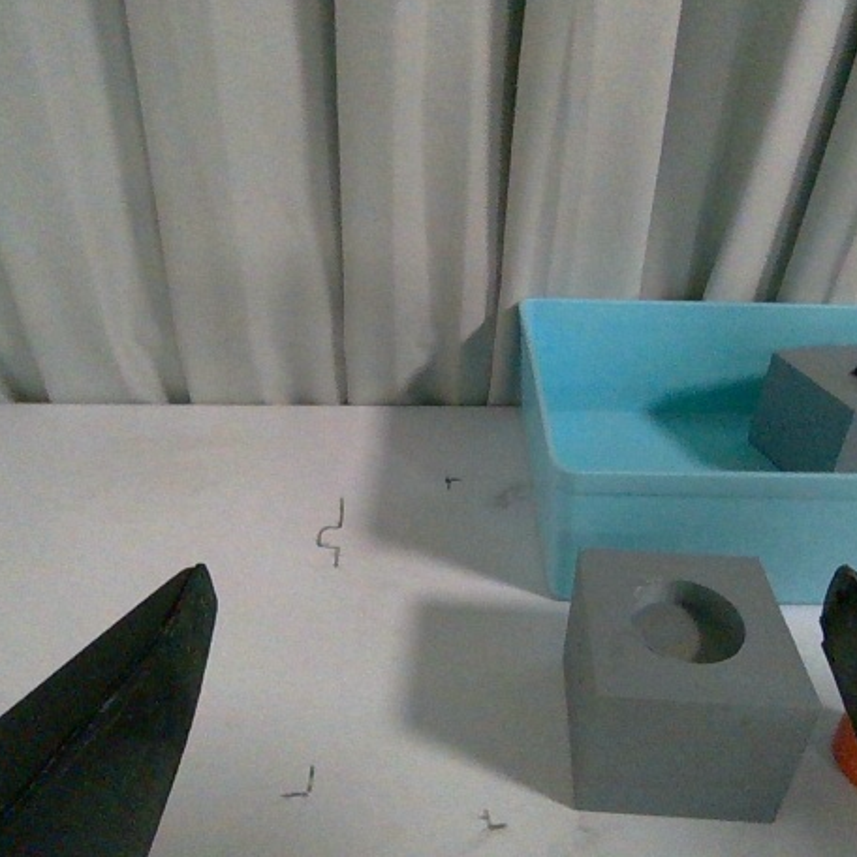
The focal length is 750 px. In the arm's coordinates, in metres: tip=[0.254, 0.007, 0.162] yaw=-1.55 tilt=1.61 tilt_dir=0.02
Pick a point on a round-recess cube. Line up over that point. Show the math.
Round-recess cube: pixel (686, 700)
Where the gripper would land: below the image
Gap right in the image: about 0.098 m
Gap up in the image: about 0.130 m
Image right, in the arm's axes = (cos(yaw), sin(yaw)) = (cos(-1.55), sin(-1.55)) = (0.021, -1.000)
Image up, in the arm's axes = (-sin(yaw), cos(yaw)) = (1.000, 0.021)
Move = gap right * image right + gap up * image up = 0.098 * (0.021, -1.000) + 0.130 * (1.000, 0.021) = (0.132, -0.095) m
New position = tip + move = (0.254, 0.007) + (0.132, -0.095) = (0.386, -0.088) m
Distance to move = sqrt(0.132^2 + (-0.095)^2) = 0.163 m
Lined up before moving (within 0.02 m)? 0.163 >= 0.02, so no
